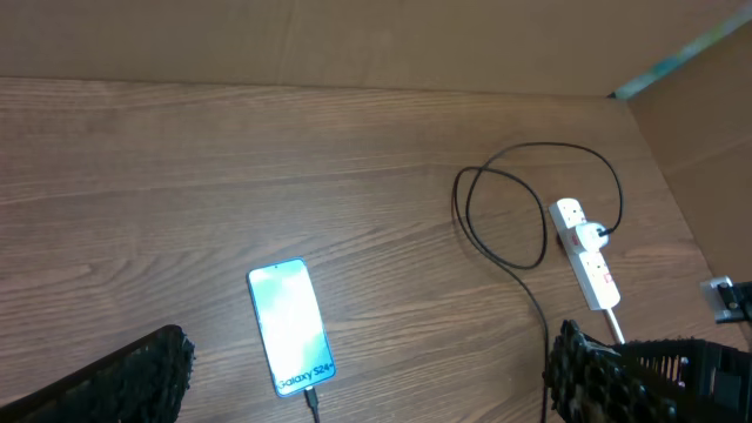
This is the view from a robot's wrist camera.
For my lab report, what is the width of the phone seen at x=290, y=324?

76mm

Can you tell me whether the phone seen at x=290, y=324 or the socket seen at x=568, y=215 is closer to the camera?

the phone

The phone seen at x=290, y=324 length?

155mm

